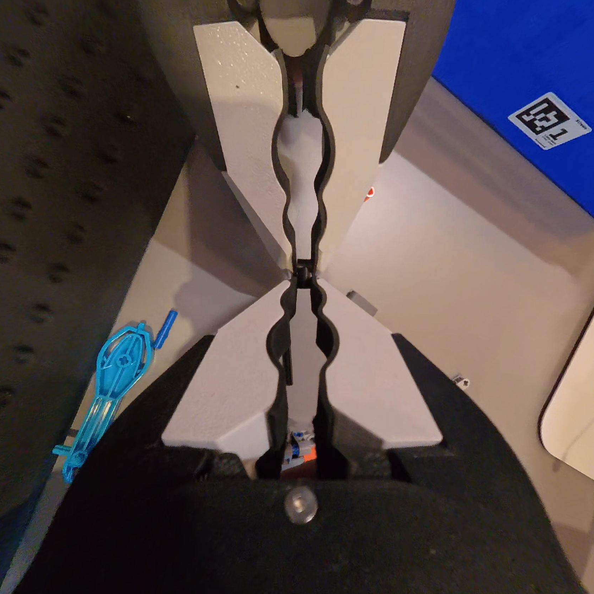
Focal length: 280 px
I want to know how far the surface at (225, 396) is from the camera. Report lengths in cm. I'd say 7.2 cm.
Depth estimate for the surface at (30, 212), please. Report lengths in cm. 14.1 cm or so.
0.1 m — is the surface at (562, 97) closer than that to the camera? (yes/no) No.
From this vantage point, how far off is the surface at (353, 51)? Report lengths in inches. Estimated at 3.7 in.
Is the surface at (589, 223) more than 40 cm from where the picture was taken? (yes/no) No.
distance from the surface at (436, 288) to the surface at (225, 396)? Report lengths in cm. Straight line: 19.1 cm.
